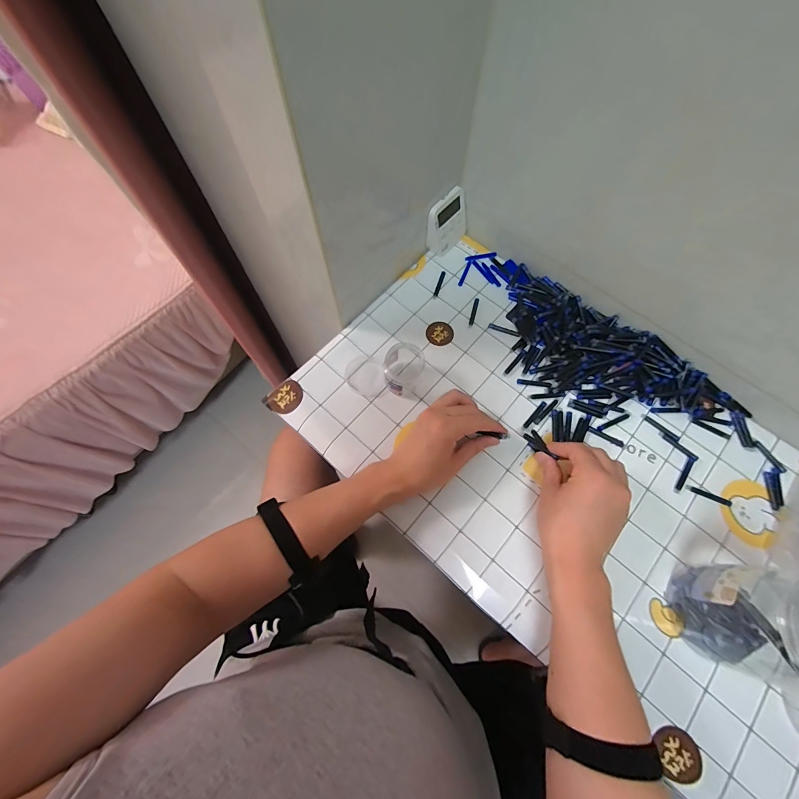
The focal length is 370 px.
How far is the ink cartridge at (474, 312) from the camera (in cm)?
55.6
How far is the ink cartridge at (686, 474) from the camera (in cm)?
47.2
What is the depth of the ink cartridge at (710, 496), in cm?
46.0
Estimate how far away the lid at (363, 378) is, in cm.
50.9
